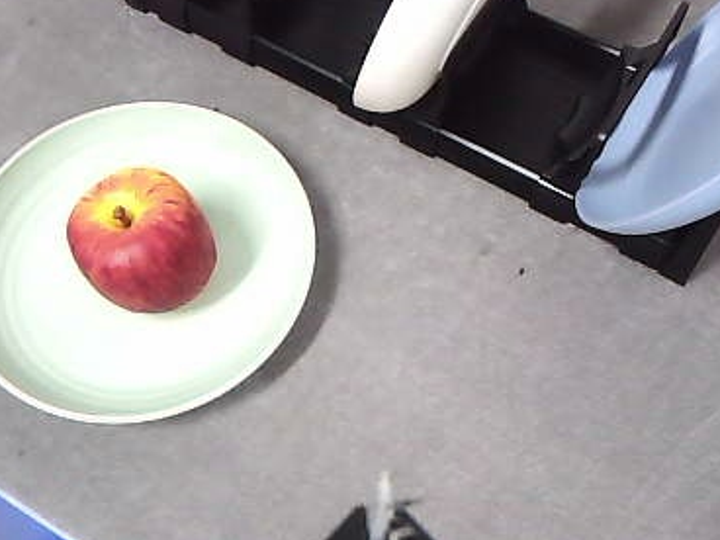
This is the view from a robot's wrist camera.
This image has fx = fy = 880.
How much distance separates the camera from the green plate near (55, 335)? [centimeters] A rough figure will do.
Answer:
49
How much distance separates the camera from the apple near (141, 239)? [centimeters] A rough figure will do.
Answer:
44
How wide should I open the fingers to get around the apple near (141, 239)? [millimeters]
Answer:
68
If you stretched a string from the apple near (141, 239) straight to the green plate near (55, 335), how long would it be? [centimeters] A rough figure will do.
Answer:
9
